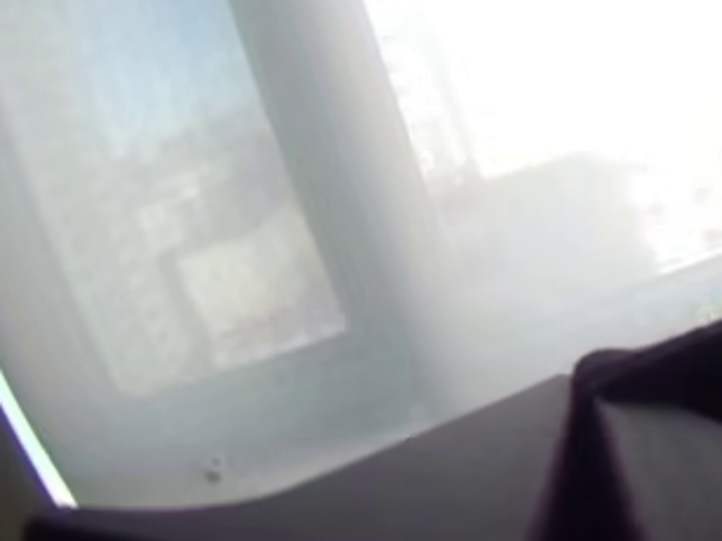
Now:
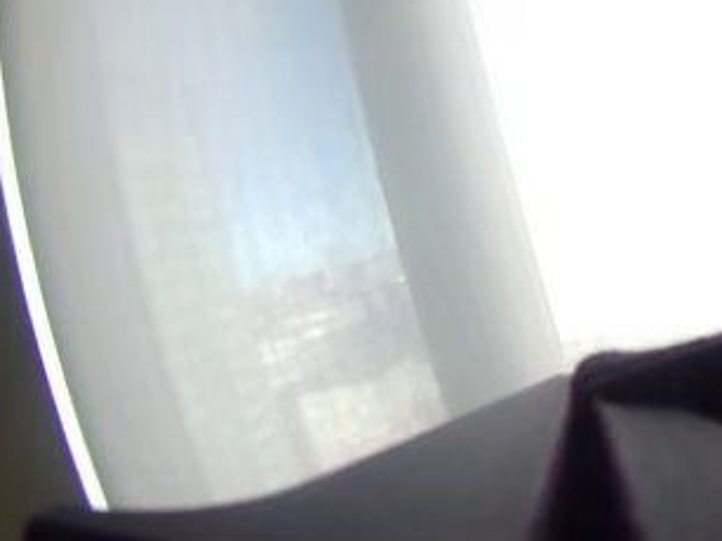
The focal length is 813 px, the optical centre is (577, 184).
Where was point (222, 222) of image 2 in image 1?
[89, 89]
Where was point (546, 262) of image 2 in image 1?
[405, 94]
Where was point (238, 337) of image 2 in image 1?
[115, 202]
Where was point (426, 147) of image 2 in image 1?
out of view
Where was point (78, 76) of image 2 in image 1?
out of view
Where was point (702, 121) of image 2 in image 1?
out of view
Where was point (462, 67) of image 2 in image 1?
out of view
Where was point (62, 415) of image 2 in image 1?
out of view
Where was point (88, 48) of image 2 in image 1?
out of view
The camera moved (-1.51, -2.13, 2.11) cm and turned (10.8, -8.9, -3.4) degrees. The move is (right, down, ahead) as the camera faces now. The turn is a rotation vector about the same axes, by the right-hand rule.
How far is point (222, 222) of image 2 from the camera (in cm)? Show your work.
Same point in image 1: (89, 89)
Lens distortion: too large to triangulate
Depth by eye ≈ 87.6 cm
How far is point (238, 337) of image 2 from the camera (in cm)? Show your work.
Same point in image 1: (115, 202)
Lens distortion: too large to triangulate
Depth by eye ≈ 86.9 cm
